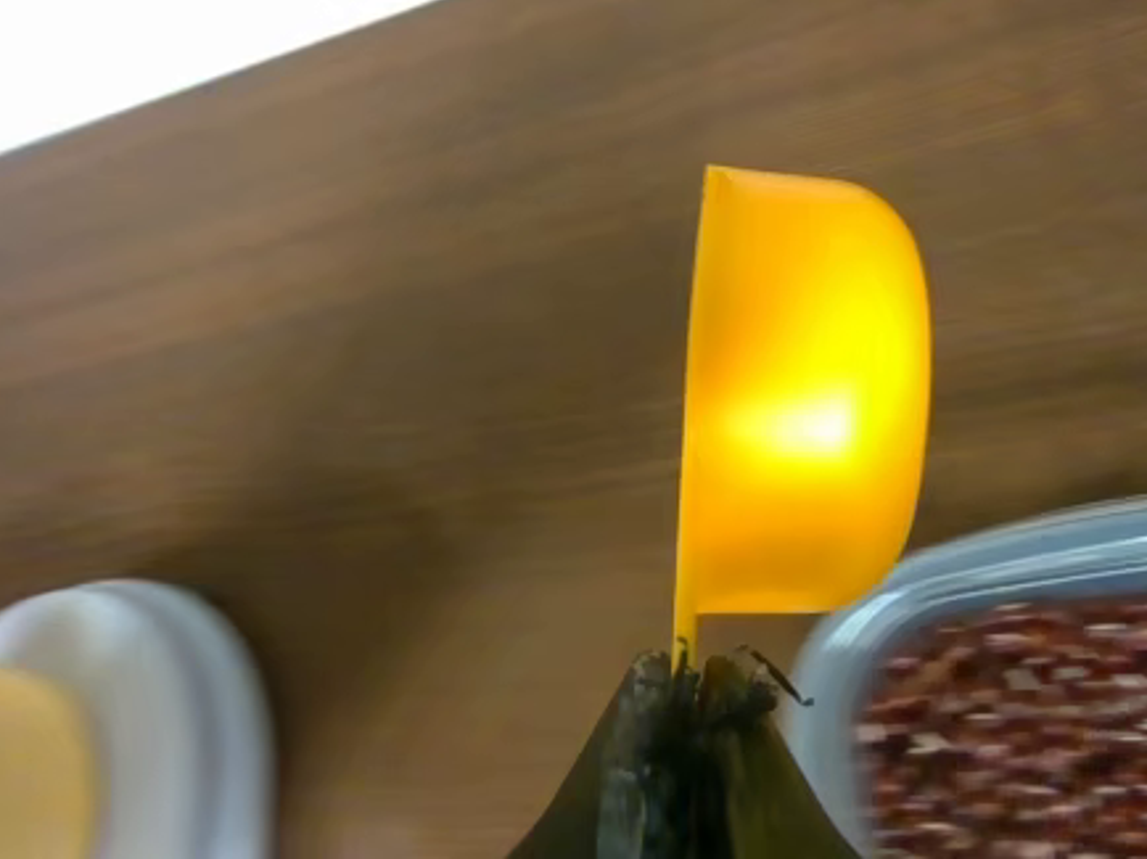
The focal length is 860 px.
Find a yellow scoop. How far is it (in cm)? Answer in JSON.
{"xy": [812, 326], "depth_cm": 9.6}
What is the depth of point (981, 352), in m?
0.263
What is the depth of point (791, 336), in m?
0.096
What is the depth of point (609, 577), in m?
0.280
